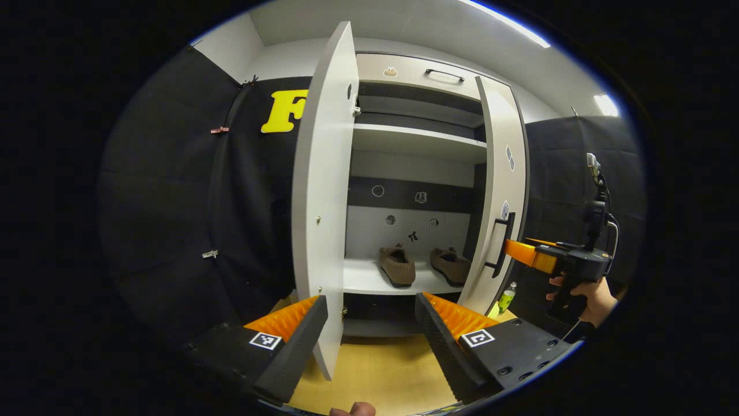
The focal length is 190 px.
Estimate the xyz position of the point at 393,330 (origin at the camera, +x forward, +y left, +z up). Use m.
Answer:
(0.465, -0.077, -0.435)

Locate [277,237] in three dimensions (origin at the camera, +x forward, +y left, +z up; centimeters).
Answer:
(89.3, 49.2, -16.9)

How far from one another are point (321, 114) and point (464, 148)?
460 millimetres

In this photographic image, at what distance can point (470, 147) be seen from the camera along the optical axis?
1.461ft

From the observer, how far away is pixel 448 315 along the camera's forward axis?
0.098 m

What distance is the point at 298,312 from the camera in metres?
0.107

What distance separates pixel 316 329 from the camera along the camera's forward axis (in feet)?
0.344

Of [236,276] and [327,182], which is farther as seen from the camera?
[236,276]

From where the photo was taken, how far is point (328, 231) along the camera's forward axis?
24.9 cm

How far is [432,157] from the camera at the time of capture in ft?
2.161

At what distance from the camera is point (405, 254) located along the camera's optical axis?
1.847 ft

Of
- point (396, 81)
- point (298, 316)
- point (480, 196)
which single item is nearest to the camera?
point (298, 316)

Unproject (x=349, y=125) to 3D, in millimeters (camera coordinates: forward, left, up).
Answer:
(333, 40, 192)

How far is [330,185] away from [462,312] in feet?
0.712

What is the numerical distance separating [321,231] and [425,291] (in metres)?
0.374

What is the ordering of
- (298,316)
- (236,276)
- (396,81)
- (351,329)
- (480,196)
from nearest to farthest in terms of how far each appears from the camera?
(298,316) → (396,81) → (351,329) → (480,196) → (236,276)

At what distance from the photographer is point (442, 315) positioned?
0.100 metres

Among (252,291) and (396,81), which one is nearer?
(396,81)

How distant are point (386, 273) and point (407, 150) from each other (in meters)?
0.470

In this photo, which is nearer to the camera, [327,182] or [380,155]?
[327,182]

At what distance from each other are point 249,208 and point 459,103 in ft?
3.512

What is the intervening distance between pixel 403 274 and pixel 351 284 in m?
0.141

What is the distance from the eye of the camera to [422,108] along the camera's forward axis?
54.4cm
